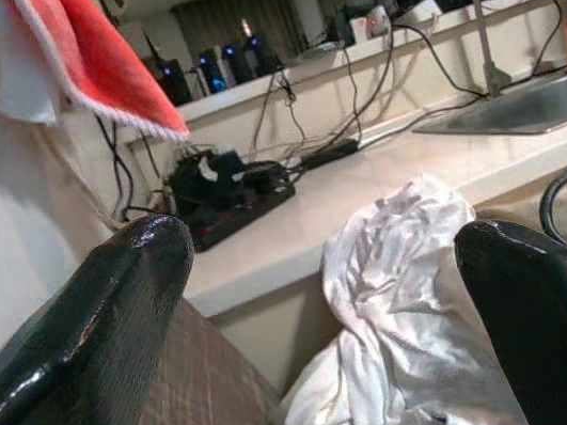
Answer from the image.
For the spot at (x=115, y=155) and the spot at (x=356, y=325), which is farther from the camera?
=> The spot at (x=115, y=155) is more distant.
How far is the spot at (x=213, y=292) from me, looking through this camera?
=> Approximately 19.0 inches.
Depth to the spot at (x=276, y=328), please.
=> About 20.0 inches from the camera.
If I'm looking through this camera, how far away is the spot at (x=282, y=411)?
=> Somewhere near 14.3 inches.
